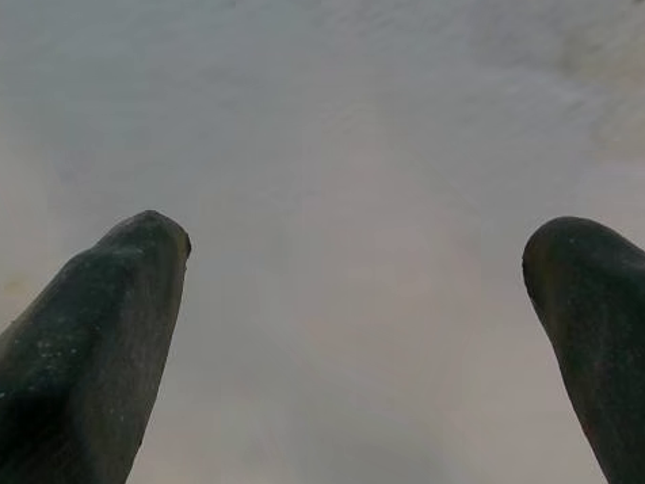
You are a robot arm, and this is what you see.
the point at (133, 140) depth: 0.232 m
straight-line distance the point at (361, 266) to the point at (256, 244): 0.049 m
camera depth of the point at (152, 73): 0.211 m
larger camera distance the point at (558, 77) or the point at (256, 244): the point at (256, 244)
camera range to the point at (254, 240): 0.250 m
